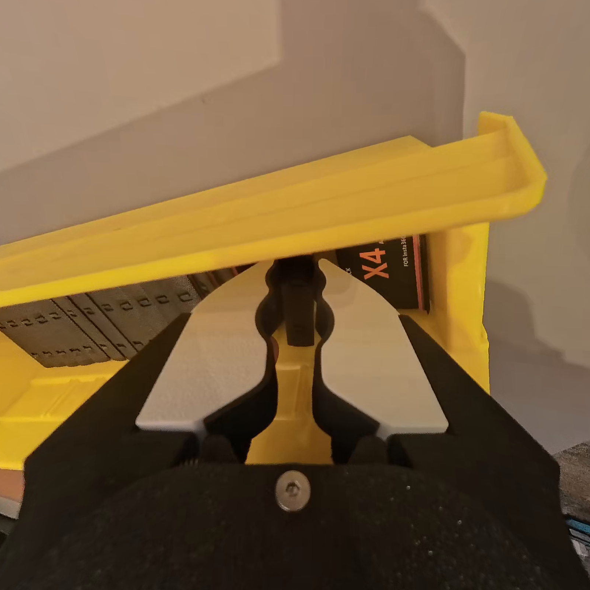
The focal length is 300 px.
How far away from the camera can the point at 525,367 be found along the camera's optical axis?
0.20m

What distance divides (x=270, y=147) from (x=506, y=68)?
95 mm

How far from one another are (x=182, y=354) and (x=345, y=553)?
5.6 centimetres

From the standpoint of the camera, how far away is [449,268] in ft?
0.35

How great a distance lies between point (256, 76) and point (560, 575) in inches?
6.37

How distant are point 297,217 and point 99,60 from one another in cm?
13.6

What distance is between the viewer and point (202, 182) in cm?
15.4

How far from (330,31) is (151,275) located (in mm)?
113

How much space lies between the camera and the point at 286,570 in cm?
4.2

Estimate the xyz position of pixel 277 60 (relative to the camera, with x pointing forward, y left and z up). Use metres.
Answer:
(0.115, 0.007, 0.095)

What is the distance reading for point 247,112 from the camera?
0.13 meters

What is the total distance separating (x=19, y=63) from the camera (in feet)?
0.43

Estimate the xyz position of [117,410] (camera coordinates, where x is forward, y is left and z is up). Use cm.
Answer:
(6.6, 3.8, -2.5)

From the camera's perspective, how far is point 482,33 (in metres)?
0.10

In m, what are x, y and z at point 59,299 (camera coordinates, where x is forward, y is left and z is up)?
(0.166, 0.129, -0.001)

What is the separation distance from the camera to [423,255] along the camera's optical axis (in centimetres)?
13.6

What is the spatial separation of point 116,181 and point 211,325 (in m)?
0.12

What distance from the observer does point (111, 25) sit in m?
0.12
